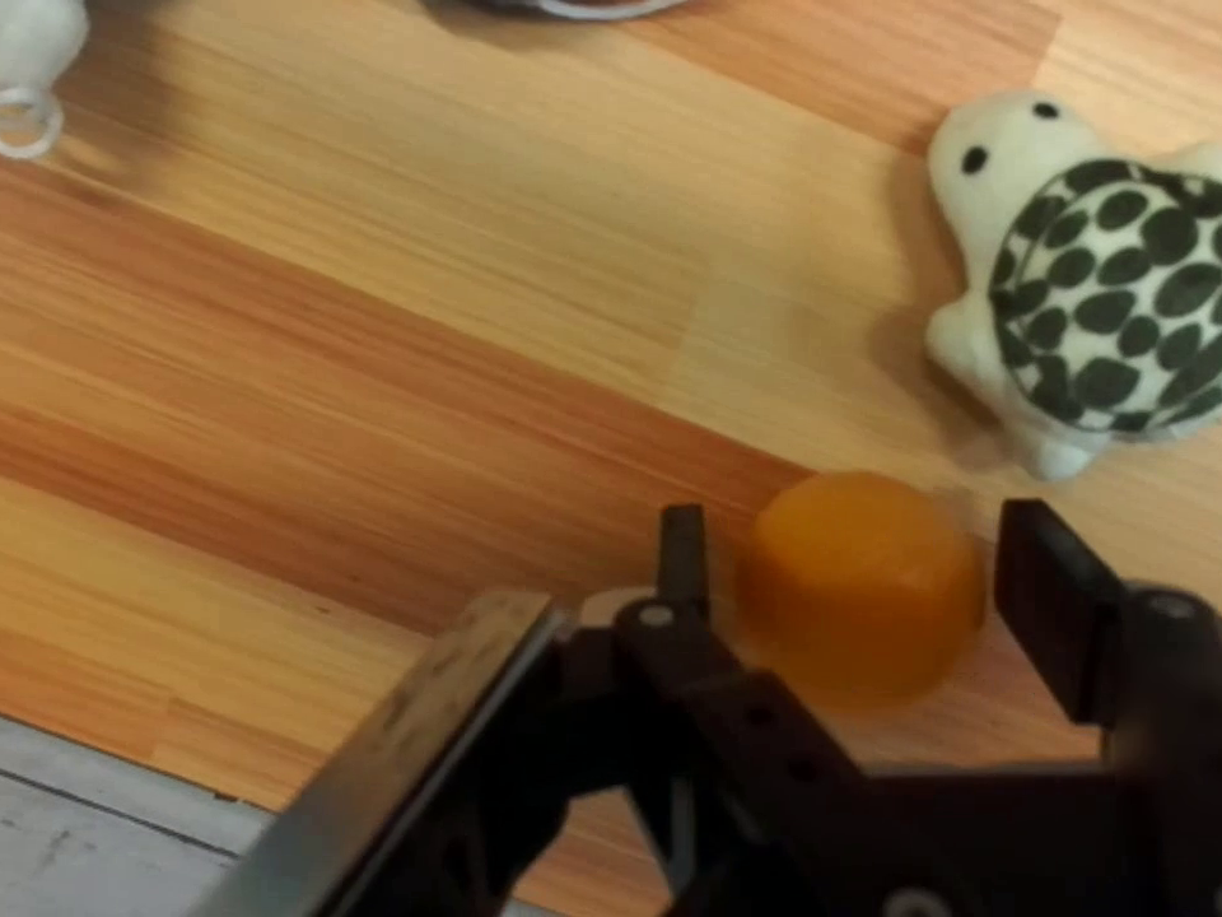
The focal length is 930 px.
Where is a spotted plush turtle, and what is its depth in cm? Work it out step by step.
Position in the image: (1137, 298)
Endpoints: (959, 378), (1217, 146)
Size in pixels = √((1217 − 959)² + (378 − 146)²) = 347 px
Physical size ≈ 5.6 cm
Depth = focal length × physical size ÷ size in pixels = 930 × 5.6 ÷ 347 = 15.0 cm
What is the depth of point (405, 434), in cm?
18.9
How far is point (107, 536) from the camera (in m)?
0.195
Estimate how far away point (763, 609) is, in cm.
17.0
